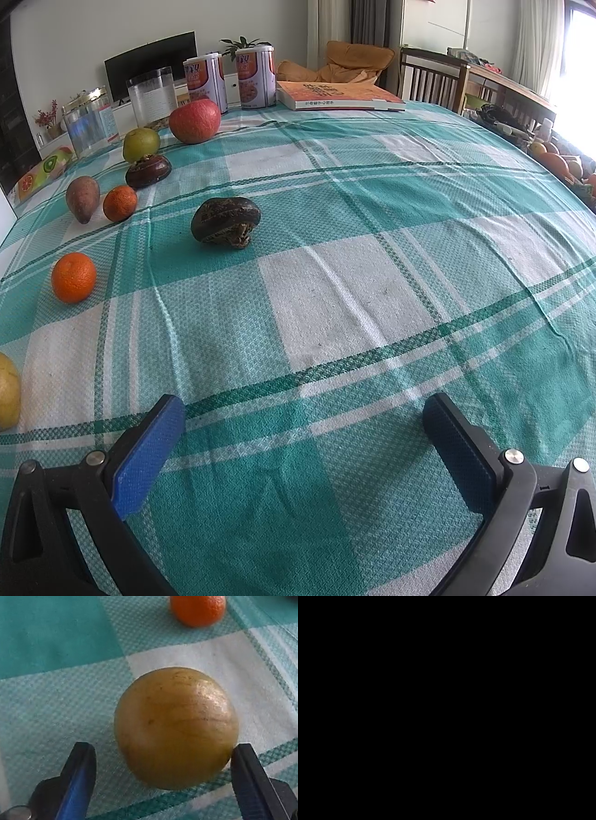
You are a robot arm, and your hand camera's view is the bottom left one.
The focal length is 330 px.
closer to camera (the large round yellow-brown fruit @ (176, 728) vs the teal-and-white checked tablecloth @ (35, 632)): the large round yellow-brown fruit
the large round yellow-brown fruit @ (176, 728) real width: 1.7 inches
